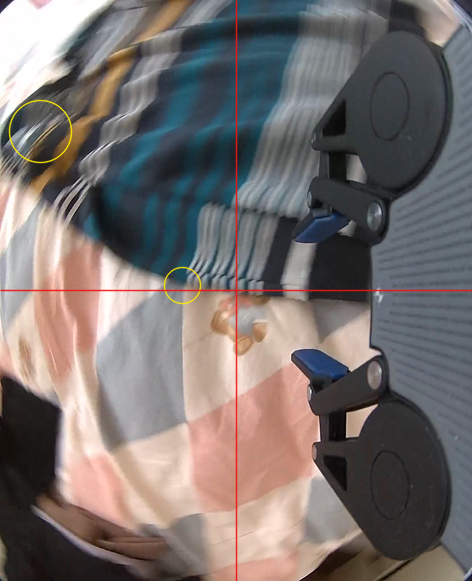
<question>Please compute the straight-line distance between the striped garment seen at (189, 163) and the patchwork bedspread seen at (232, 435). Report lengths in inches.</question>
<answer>9</answer>
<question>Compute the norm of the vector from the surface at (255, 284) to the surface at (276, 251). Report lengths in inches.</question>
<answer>1</answer>
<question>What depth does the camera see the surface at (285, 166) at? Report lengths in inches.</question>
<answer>7</answer>
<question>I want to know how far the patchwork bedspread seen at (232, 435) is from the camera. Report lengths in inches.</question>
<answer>8</answer>
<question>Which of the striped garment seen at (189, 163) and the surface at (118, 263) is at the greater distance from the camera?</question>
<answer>surface at (118, 263)</answer>
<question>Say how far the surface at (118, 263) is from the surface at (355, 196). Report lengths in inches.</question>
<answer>9</answer>
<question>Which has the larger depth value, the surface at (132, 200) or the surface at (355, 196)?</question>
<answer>surface at (132, 200)</answer>
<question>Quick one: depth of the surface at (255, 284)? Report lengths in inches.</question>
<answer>8</answer>
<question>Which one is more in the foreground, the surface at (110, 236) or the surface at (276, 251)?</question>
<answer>surface at (276, 251)</answer>
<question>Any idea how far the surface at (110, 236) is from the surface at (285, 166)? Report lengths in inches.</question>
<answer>6</answer>
